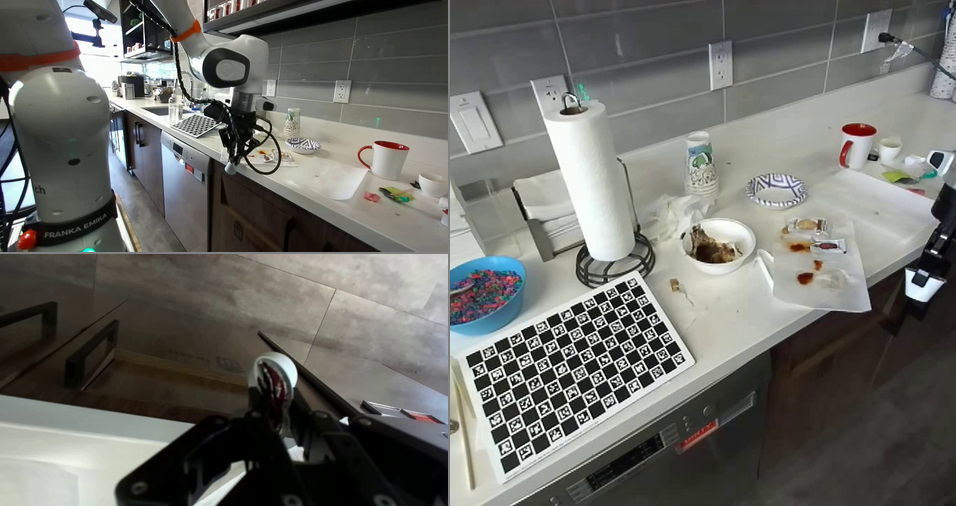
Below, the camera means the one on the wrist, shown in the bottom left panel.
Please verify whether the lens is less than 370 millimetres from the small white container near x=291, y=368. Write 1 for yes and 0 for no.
1

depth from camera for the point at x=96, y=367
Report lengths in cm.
Depth: 35.1 centimetres.

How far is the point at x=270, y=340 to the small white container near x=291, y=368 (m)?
Around 0.721 metres.

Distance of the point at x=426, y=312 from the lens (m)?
1.146 metres, roughly.

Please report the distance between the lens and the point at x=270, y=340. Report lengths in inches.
Its depth is about 33.7 inches.

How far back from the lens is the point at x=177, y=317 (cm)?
Roughly 81.1 centimetres.

